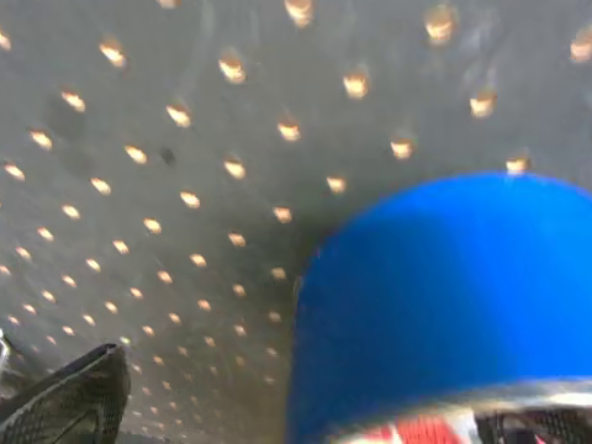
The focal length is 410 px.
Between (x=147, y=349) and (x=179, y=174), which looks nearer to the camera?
(x=179, y=174)

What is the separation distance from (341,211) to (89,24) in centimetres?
7.1

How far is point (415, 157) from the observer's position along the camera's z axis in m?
0.094

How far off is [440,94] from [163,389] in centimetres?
20.0

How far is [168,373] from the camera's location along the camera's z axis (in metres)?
0.196

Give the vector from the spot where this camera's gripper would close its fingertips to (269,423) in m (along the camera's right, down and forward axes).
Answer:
(-0.016, 0.082, 0.126)

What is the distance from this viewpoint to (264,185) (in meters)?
0.106

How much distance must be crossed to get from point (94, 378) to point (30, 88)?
0.067 m

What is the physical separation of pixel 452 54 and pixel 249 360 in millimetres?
142

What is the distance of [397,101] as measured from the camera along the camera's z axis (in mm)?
85

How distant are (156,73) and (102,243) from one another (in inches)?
2.52

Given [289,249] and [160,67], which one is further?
[289,249]

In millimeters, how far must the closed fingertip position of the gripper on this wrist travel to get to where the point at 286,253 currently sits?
33

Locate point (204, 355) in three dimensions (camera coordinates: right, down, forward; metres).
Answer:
(-0.040, 0.059, 0.177)

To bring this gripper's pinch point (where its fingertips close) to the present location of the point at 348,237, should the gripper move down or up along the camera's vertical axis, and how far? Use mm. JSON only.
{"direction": "up", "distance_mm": 27}

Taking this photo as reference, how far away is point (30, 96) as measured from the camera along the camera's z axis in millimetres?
95

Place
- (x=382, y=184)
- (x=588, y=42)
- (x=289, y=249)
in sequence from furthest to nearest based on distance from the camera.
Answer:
(x=289, y=249), (x=382, y=184), (x=588, y=42)

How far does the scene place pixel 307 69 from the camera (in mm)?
83

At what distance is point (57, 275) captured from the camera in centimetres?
14.4

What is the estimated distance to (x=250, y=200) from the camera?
110 mm

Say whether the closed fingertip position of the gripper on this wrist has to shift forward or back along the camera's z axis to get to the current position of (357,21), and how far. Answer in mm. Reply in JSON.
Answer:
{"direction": "back", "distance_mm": 23}

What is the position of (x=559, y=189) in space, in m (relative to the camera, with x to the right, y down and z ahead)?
(0.061, -0.008, 0.093)

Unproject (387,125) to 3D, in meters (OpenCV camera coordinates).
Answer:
(0.020, -0.021, 0.090)

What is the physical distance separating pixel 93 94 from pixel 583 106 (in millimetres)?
106

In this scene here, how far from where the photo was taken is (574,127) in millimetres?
84

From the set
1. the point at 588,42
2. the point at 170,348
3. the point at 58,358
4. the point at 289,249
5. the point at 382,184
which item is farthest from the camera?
the point at 58,358

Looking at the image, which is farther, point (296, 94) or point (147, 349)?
point (147, 349)
